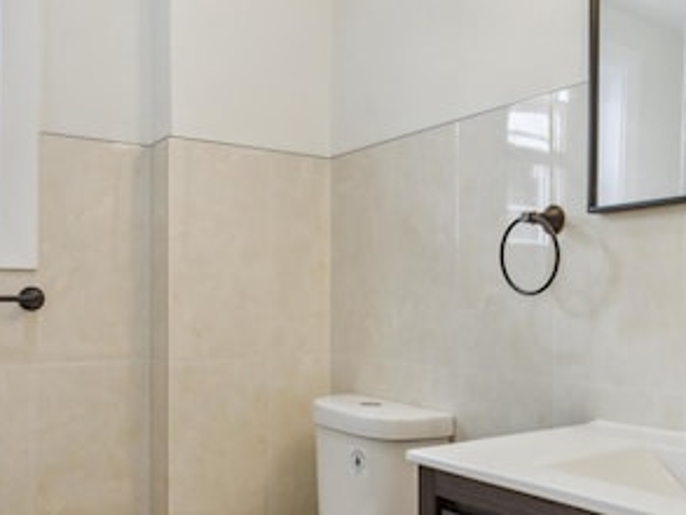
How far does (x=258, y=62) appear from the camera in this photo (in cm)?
215

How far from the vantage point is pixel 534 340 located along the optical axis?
151cm

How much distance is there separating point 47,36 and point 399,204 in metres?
1.02

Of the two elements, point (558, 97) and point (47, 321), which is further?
point (47, 321)

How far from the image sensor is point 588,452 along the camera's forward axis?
111cm

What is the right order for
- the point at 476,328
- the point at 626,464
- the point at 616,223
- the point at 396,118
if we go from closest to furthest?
the point at 626,464 → the point at 616,223 → the point at 476,328 → the point at 396,118

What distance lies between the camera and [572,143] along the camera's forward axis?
57.4 inches

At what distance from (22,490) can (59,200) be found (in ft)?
2.50

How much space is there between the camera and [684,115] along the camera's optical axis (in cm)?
126

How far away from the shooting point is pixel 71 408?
196 centimetres

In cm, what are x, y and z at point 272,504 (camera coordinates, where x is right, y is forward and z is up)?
(-20, 207, -73)

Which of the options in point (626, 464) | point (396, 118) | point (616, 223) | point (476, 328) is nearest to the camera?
point (626, 464)

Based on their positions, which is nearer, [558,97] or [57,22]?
[558,97]

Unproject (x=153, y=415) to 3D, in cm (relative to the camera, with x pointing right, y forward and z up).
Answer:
(-52, 203, -45)

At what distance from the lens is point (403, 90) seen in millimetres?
1943

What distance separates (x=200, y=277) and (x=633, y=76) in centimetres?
121

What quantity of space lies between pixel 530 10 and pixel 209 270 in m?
1.06

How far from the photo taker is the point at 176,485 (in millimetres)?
1915

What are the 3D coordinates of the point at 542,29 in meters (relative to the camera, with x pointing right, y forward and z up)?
(0.44, 1.55, 0.49)

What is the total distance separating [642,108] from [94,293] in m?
1.47

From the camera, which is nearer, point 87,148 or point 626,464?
point 626,464

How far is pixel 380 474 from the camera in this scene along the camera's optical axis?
1.67 m

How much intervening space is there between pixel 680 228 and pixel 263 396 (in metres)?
1.27
